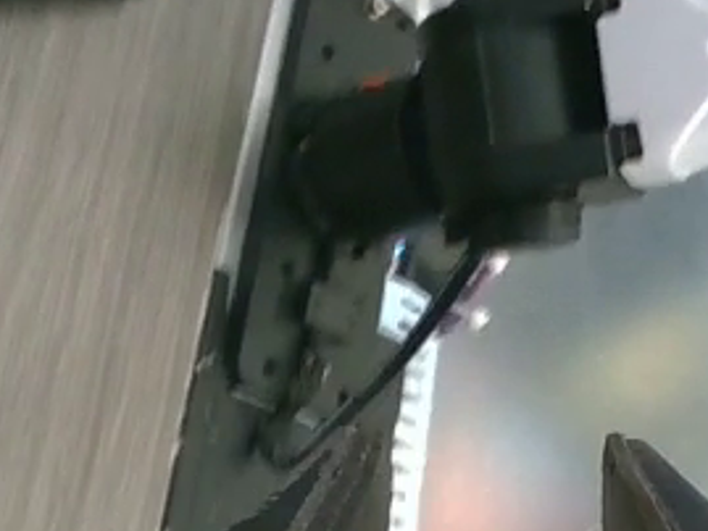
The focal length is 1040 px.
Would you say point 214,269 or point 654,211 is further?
point 654,211

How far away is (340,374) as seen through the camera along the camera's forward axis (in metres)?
0.422

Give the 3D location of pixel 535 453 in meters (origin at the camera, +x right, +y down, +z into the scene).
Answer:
(0.095, 0.098, 0.529)

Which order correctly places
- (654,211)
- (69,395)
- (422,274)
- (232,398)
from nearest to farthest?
1. (69,395)
2. (232,398)
3. (422,274)
4. (654,211)

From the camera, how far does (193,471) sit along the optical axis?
37.0 cm

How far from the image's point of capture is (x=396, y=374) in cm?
44.5

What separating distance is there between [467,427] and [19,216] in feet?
0.770

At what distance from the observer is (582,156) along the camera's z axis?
32.2cm

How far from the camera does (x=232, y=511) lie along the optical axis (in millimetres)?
380

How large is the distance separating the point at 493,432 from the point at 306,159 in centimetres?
17.6

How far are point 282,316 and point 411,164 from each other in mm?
78

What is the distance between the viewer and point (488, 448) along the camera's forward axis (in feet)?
1.637

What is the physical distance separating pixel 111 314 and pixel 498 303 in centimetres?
22.7

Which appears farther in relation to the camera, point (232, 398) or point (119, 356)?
point (232, 398)

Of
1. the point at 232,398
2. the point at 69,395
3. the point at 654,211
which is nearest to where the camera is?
the point at 69,395

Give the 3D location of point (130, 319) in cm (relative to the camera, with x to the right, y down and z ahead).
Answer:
(-7.4, 1.9, 36.4)

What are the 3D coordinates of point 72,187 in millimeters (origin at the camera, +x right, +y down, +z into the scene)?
(-90, -25, 355)

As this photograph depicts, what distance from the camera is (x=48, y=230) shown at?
346 mm

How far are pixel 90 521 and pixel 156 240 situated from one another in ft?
0.323

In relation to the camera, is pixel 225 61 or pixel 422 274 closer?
pixel 225 61

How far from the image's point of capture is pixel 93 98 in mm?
367

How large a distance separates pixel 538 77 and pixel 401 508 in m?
0.206

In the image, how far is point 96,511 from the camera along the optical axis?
34.1cm
